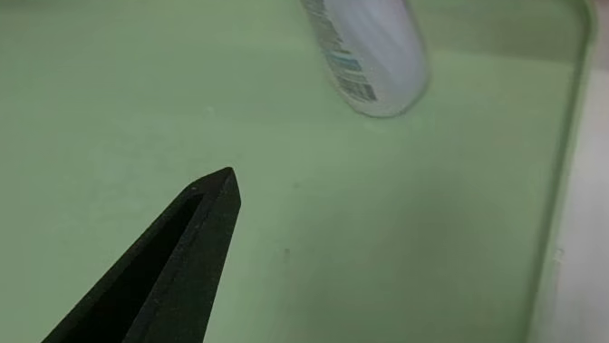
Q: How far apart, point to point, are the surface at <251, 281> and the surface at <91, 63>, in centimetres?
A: About 17.3 centimetres, straight-line.
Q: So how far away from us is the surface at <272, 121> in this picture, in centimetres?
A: Looks like 29.1 centimetres.
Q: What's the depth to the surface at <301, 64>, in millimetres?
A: It's 301 millimetres away.
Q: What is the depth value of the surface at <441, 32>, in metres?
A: 0.280 metres.
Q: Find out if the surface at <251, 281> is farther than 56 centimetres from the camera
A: No.
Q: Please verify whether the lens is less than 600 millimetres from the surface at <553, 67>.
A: Yes.
